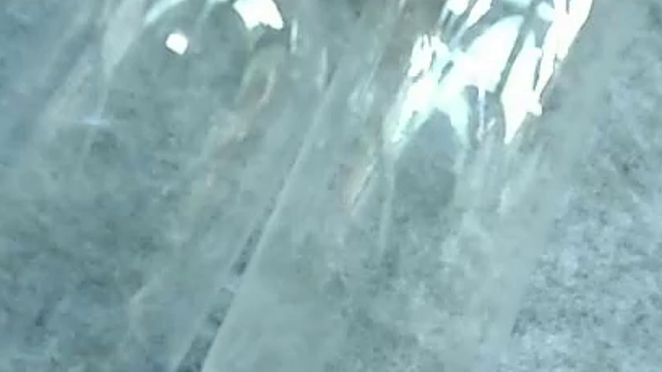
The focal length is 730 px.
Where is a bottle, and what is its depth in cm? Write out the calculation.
Position in the image: (367, 325)
Endpoints: (319, 112), (553, 212)
Size in the image = √((553 - 319)² + (212 - 112)²) = 254 px
Physical size ≈ 5.0 cm
Depth = focal length × physical size / size in the image = 730 × 5.0 / 254 = 14.4 cm
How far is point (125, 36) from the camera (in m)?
0.131
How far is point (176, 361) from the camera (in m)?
0.129
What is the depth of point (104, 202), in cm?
12.9
